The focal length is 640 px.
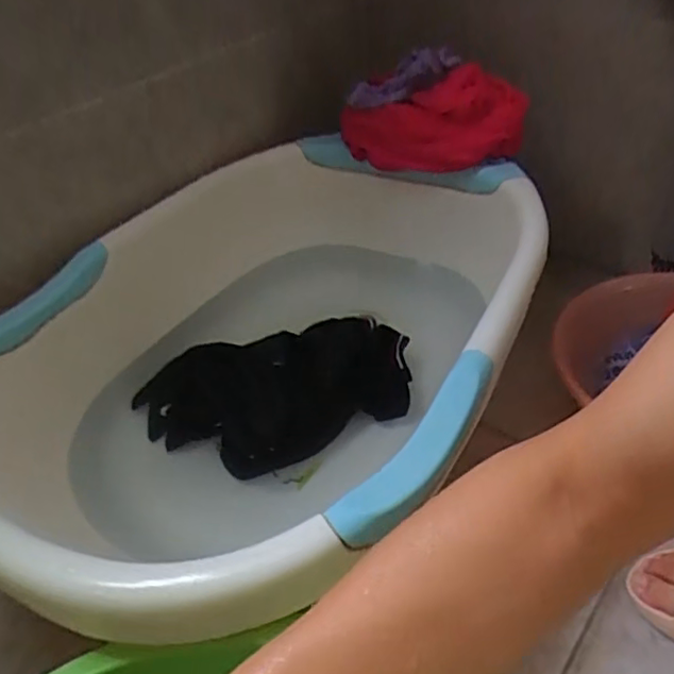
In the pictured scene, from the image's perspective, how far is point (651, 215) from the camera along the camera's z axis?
985 millimetres

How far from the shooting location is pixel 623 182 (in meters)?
0.93

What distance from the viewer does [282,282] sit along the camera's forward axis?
0.89m

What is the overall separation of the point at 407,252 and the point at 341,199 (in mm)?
123

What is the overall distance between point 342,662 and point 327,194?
73.9 centimetres

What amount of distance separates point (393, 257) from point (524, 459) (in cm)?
63.6

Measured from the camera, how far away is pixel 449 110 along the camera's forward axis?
818 mm

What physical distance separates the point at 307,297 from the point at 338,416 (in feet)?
0.72

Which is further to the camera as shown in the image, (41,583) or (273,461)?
(273,461)

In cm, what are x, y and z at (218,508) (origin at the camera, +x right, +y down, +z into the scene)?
(-12.2, 17.7, 65.8)

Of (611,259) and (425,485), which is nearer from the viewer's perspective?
(425,485)

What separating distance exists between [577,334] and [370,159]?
36.1cm

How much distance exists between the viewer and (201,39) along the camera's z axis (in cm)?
71.2

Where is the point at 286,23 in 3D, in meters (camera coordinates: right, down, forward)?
(-0.048, -0.300, 0.613)

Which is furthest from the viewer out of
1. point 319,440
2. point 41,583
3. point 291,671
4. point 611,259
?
point 611,259

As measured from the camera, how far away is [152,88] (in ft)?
2.64

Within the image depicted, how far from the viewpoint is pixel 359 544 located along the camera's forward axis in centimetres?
42.3

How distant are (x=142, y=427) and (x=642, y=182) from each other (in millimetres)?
781

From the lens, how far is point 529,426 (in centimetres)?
82.9

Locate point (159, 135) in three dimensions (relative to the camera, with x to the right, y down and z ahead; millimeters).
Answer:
(-258, -293, 930)

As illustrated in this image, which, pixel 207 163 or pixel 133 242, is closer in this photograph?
pixel 133 242

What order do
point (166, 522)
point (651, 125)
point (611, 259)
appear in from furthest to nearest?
point (611, 259), point (651, 125), point (166, 522)

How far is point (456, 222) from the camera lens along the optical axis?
2.820ft
